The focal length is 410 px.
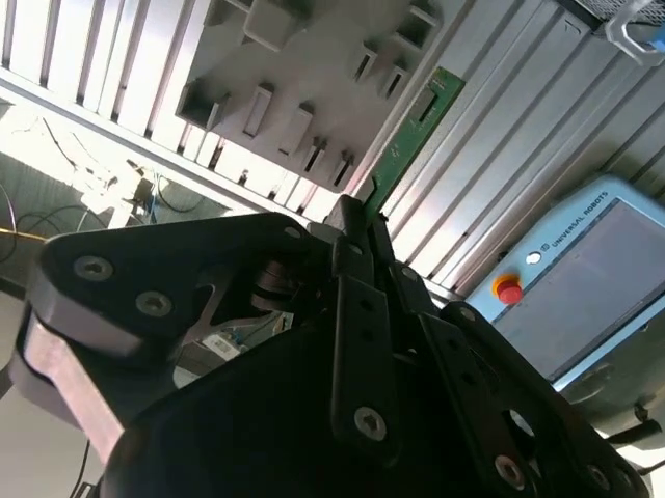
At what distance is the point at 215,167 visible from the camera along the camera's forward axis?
1.605 feet

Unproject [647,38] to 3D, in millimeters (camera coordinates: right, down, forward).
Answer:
(217, -142, 279)

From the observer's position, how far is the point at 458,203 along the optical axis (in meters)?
0.50

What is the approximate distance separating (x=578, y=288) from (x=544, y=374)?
0.16 m

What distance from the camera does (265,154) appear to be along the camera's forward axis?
467 mm

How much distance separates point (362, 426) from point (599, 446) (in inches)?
2.47

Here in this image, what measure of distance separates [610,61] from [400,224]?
0.894 feet

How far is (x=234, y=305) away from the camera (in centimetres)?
10.7

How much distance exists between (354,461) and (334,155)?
422mm

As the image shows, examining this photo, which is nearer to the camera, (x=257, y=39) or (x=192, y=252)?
(x=192, y=252)

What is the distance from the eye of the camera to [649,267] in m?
0.49

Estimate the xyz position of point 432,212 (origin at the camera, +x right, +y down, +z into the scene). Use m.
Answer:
(0.125, -0.041, 0.507)

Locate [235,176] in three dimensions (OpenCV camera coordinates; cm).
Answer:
(-11.5, -8.3, 49.4)

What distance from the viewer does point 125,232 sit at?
0.09 metres

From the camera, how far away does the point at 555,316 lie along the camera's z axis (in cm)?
54.1

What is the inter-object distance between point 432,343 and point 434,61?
15.51 inches

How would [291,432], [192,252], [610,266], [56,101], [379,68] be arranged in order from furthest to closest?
[610,266] → [56,101] → [379,68] → [192,252] → [291,432]

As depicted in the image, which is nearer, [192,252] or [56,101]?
[192,252]

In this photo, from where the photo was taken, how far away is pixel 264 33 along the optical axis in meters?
0.28

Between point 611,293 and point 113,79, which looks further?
point 611,293

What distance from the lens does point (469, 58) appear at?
16.26 inches

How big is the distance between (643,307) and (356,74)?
1.539ft

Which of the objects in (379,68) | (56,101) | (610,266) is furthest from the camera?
(610,266)
